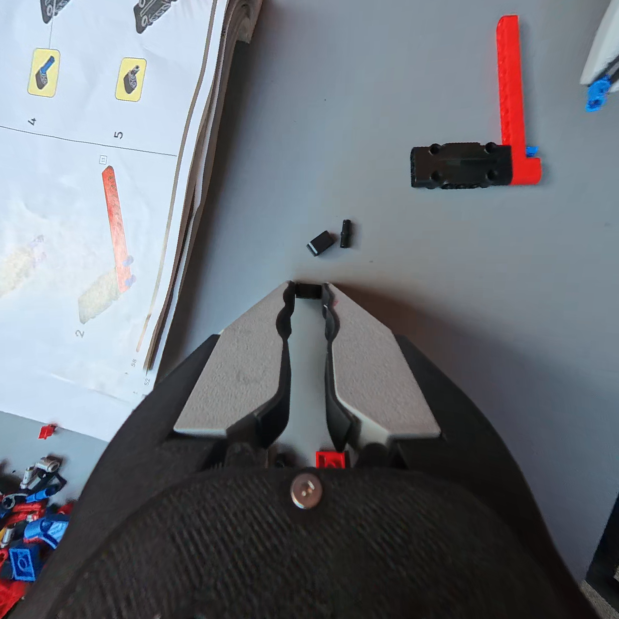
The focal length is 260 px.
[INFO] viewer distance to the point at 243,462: 5.7 cm
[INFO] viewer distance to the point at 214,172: 15.9 cm
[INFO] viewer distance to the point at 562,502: 14.8 cm
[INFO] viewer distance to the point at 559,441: 14.9 cm
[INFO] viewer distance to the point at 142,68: 13.5 cm
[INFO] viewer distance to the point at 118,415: 14.6 cm
